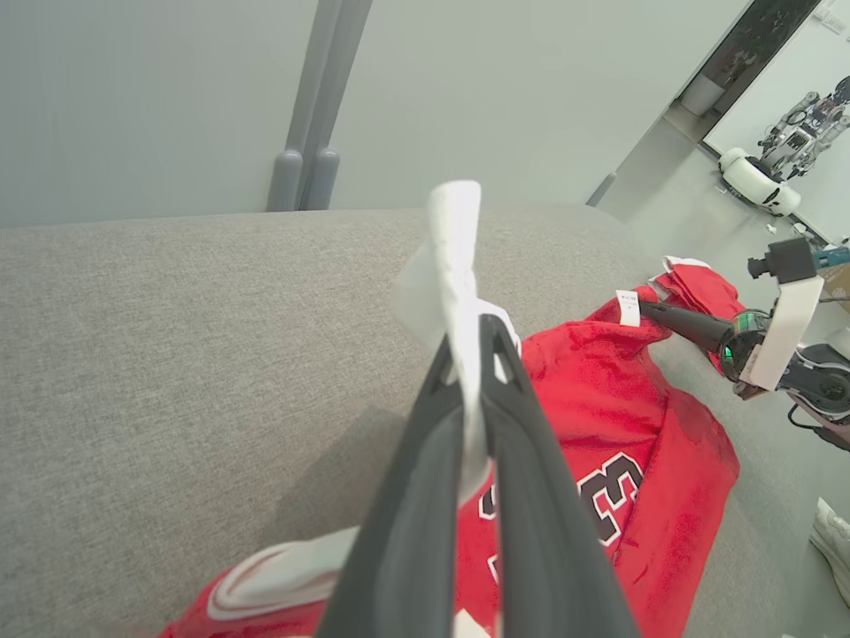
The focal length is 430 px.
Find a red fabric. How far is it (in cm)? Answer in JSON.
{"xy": [697, 286], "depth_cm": 53.9}
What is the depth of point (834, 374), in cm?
31.6
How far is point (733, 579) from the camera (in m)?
0.32
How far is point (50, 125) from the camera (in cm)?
43.2
